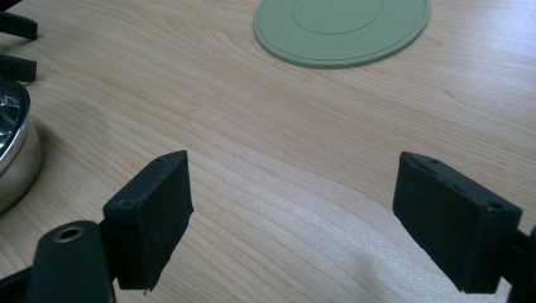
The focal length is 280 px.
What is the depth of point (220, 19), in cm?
29.4
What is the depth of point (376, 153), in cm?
17.4
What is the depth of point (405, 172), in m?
0.090
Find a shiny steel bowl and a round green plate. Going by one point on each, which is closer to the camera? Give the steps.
Shiny steel bowl: at (20, 149), depth ≈ 19.1 cm
Round green plate: at (322, 34), depth ≈ 24.2 cm
Compare the depths: 19.1 < 24.2
Closer to the camera: shiny steel bowl
